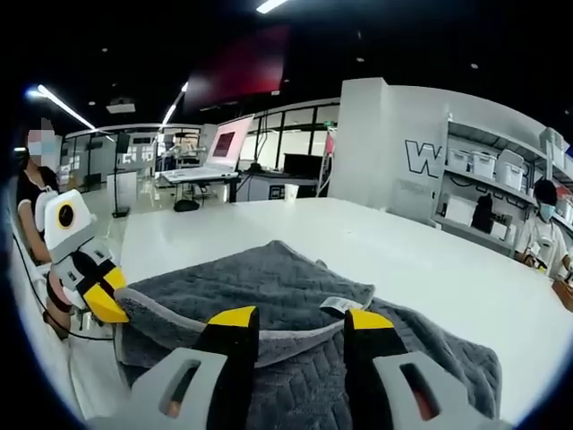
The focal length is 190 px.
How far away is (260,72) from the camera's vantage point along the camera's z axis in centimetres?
51.3

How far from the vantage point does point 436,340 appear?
0.158 metres

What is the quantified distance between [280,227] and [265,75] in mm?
536

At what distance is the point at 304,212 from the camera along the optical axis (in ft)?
2.423

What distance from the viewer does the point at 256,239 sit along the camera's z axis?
17.06 inches

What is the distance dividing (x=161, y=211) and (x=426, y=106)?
3.132 meters

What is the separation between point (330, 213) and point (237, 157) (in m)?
0.437

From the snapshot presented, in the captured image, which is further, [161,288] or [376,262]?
[376,262]

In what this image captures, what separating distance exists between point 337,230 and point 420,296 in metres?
0.338

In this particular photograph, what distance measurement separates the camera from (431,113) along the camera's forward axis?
5.958ft

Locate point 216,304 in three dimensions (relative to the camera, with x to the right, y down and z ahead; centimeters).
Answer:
(-9.8, 10.0, 20.2)

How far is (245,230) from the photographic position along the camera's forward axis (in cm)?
47.7

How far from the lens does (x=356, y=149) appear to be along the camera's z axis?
2429 mm

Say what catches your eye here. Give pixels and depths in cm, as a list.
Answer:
- towel (269, 277): 28.6 cm
- white worktop (269, 224): 55.0 cm

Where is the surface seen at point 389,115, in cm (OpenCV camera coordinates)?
(136.8, -157.8, 219.0)

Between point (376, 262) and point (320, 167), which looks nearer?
point (376, 262)

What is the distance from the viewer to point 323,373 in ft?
0.454

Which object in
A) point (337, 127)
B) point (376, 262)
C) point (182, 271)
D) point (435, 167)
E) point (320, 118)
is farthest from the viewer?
point (320, 118)
